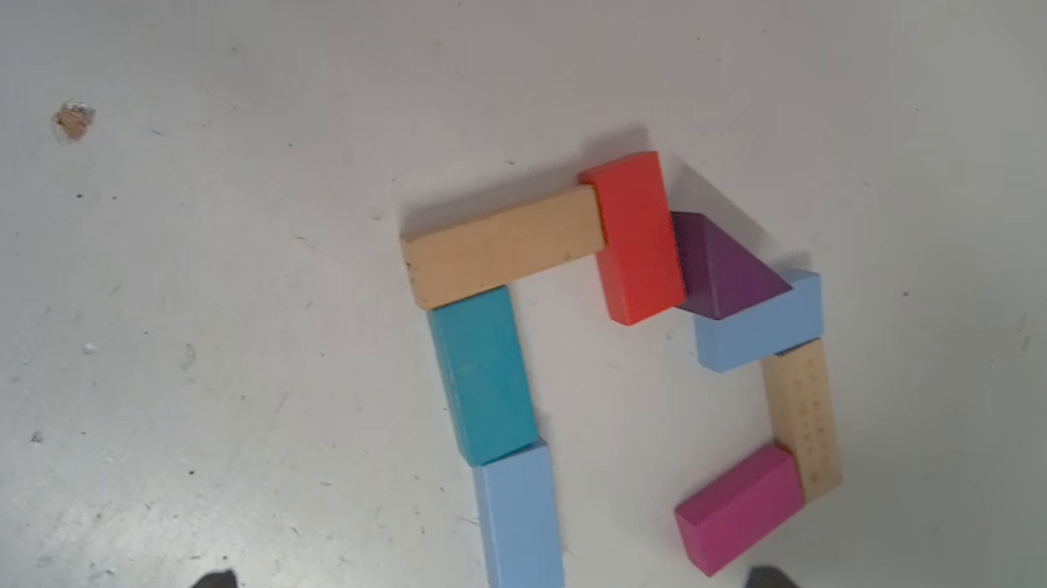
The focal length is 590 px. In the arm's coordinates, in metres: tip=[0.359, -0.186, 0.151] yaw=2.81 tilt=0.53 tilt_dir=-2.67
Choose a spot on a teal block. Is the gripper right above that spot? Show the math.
Teal block: pixel (478, 347)
Where the gripper would land: (312, 348)
Error right in the image ≈ 0.059 m
Error up in the image ≈ -0.002 m
Image right, in the arm's axes = (cos(yaw), sin(yaw)) = (cos(2.81), sin(2.81)) = (-0.946, 0.326)
Image up, in the arm's axes = (-sin(yaw), cos(yaw)) = (-0.326, -0.946)
Move = error right * image right + error up * image up = 0.059 * (-0.946, 0.326) + (-0.002) * (-0.326, -0.946) = (-0.055, 0.021) m
New position = tip + move = (0.359, -0.186) + (-0.055, 0.021) = (0.304, -0.165) m
Distance to move = sqrt((-0.055)^2 + 0.021^2) = 0.059 m
Lined up (within 0.02 m)? 0.059 >= 0.02, so no
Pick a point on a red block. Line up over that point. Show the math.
Red block: pixel (637, 259)
Where the gripper would land: (312, 348)
Error right in the image ≈ 0.128 m
Error up in the image ≈ 0.026 m
Image right, in the arm's axes = (cos(yaw), sin(yaw)) = (cos(2.81), sin(2.81)) = (-0.946, 0.326)
Image up, in the arm's axes = (-sin(yaw), cos(yaw)) = (-0.326, -0.946)
Move = error right * image right + error up * image up = 0.128 * (-0.946, 0.326) + 0.026 * (-0.326, -0.946) = (-0.130, 0.017) m
New position = tip + move = (0.359, -0.186) + (-0.130, 0.017) = (0.229, -0.169) m
Distance to move = sqrt((-0.130)^2 + 0.017^2) = 0.131 m
Lined up before the move (within 0.02 m)? 0.131 >= 0.02, so no
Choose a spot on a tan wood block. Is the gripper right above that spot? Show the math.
Tan wood block: pixel (467, 259)
Where the gripper would land: (312, 348)
Error right in the image ≈ 0.054 m
Error up in the image ≈ 0.029 m
Image right, in the arm's axes = (cos(yaw), sin(yaw)) = (cos(2.81), sin(2.81)) = (-0.946, 0.326)
Image up, in the arm's axes = (-sin(yaw), cos(yaw)) = (-0.326, -0.946)
Move = error right * image right + error up * image up = 0.054 * (-0.946, 0.326) + 0.029 * (-0.326, -0.946) = (-0.061, -0.010) m
New position = tip + move = (0.359, -0.186) + (-0.061, -0.010) = (0.298, -0.196) m
Distance to move = sqrt((-0.061)^2 + (-0.010)^2) = 0.062 m
Lined up (within 0.02 m)? 0.062 >= 0.02, so no
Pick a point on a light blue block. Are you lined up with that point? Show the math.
Light blue block: pixel (778, 325)
Where the gripper would land: (312, 348)
Error right in the image ≈ 0.205 m
Error up in the image ≈ -0.007 m, ignoring height (the point only appears above the landing spot because of the viewpoint)
Image right, in the arm's axes = (cos(yaw), sin(yaw)) = (cos(2.81), sin(2.81)) = (-0.946, 0.326)
Image up, in the arm's axes = (-sin(yaw), cos(yaw)) = (-0.326, -0.946)
Move = error right * image right + error up * image up = 0.205 * (-0.946, 0.326) + (-0.007) * (-0.326, -0.946) = (-0.192, 0.073) m
New position = tip + move = (0.359, -0.186) + (-0.192, 0.073) = (0.167, -0.113) m
Distance to move = sqrt((-0.192)^2 + 0.073^2) = 0.205 m
Lined up (within 0.02 m)? 0.205 >= 0.02, so no
